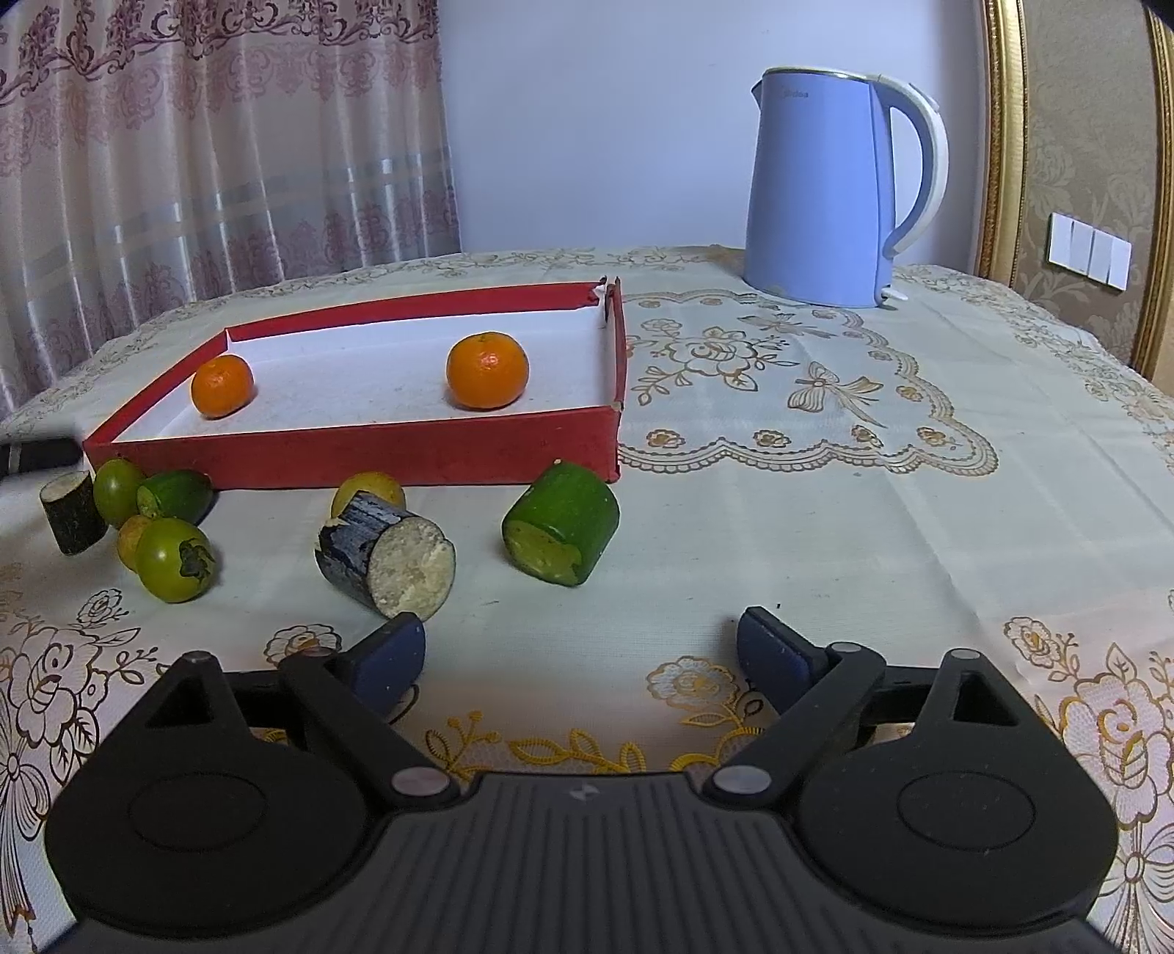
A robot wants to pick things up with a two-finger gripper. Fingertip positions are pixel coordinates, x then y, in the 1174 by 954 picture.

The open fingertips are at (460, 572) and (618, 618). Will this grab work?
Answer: No

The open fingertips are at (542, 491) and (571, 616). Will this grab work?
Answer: Yes

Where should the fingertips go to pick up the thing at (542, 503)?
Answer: [[478, 538], [655, 547]]

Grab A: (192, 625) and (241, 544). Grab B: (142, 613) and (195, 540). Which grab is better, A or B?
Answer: B

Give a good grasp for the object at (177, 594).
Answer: [[131, 594], [237, 554]]

